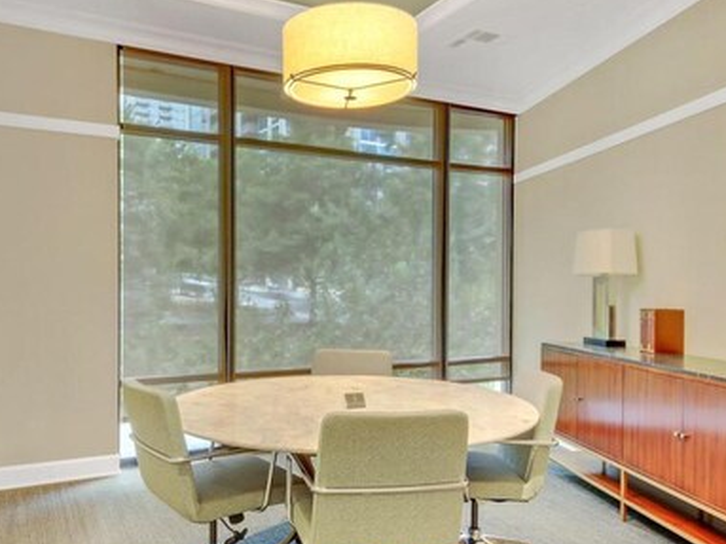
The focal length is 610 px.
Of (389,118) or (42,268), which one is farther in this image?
(389,118)

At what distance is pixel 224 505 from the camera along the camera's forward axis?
2.22 meters

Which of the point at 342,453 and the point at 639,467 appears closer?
the point at 342,453

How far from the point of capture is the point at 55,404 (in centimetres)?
391

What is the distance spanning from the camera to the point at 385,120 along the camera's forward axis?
5317mm

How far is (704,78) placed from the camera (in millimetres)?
3832

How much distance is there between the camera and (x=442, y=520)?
1944 mm

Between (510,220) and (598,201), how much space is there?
1175 millimetres

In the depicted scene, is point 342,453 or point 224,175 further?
point 224,175

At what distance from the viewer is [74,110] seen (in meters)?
4.03

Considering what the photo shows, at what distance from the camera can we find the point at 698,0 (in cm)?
387

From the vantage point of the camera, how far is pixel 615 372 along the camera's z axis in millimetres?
3665

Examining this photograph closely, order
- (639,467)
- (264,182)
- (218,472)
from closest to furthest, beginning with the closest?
(218,472) → (639,467) → (264,182)

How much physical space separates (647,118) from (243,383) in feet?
10.4

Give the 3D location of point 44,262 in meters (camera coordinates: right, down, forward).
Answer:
(-2.10, -0.06, 3.90)

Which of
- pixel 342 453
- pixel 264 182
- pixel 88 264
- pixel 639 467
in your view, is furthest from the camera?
pixel 264 182

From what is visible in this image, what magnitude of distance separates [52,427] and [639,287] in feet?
13.3

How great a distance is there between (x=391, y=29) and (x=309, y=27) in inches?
12.8

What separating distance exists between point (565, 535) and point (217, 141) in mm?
3461

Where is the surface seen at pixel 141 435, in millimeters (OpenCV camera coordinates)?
(-865, 635, 2300)

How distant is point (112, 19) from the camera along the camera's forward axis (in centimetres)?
407

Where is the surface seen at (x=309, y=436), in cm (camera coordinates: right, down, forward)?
(-19, 58, 211)

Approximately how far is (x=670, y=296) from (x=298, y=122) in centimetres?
294
